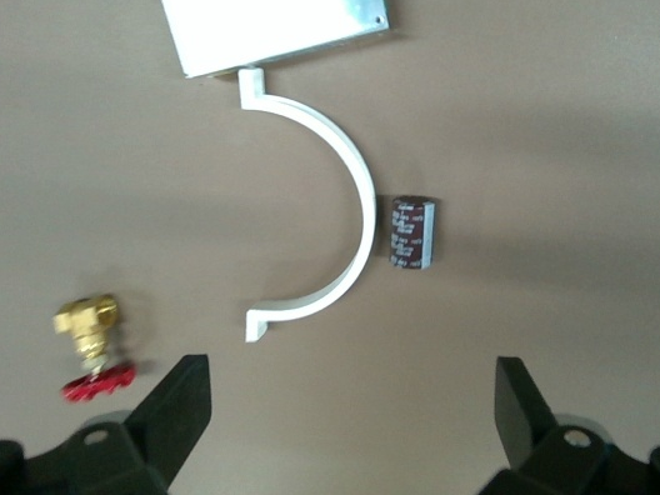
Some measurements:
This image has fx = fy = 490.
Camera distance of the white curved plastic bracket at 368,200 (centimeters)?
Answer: 32.8cm.
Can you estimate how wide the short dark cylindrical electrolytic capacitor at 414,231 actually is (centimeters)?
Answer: 2.9cm.
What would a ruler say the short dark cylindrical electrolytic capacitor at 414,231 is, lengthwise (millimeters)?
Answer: 50mm.
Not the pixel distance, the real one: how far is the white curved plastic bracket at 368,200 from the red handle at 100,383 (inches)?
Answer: 10.1in.
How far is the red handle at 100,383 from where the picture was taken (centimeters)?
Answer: 37.2cm.
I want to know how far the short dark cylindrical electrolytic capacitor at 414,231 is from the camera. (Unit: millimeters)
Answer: 327mm.
